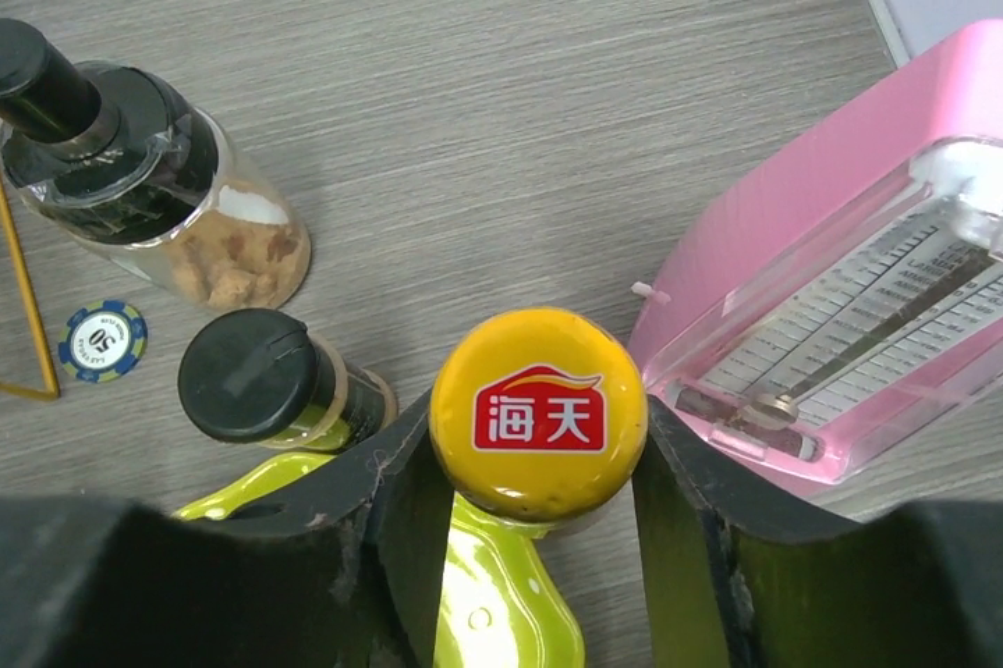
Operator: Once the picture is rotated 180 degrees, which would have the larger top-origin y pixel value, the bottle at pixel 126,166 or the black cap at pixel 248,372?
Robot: the bottle
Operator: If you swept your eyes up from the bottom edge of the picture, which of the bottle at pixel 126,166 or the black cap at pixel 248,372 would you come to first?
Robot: the black cap
